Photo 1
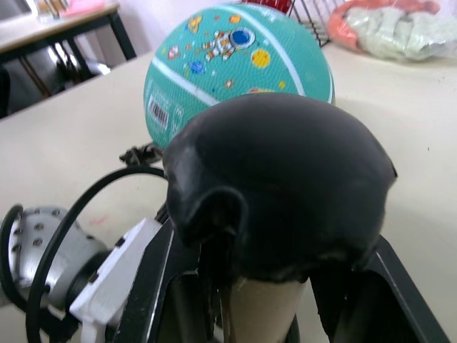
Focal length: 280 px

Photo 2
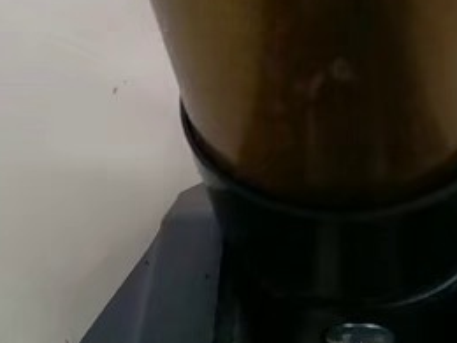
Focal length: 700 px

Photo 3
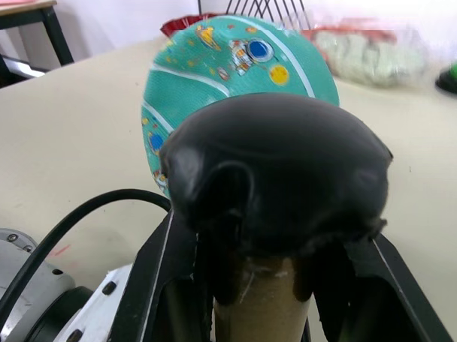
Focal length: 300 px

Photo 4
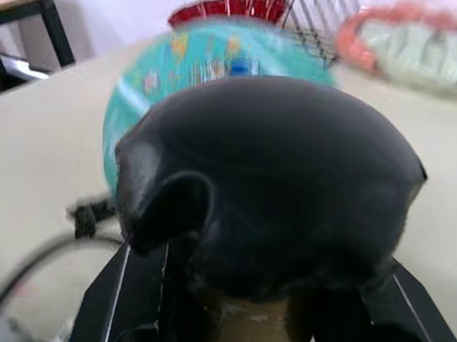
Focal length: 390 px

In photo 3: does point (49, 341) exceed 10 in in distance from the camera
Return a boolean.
false
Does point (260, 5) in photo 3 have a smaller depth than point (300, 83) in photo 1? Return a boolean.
false
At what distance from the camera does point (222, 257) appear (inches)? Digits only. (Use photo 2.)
2.8
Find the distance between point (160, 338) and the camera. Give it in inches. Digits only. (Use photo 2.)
2.4
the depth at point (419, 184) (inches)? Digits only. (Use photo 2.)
2.3
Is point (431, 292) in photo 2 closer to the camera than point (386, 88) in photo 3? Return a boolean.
true
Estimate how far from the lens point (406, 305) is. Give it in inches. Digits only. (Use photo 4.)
2.6
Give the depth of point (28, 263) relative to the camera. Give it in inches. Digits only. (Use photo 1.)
6.8
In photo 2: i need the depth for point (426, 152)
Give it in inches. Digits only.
2.2
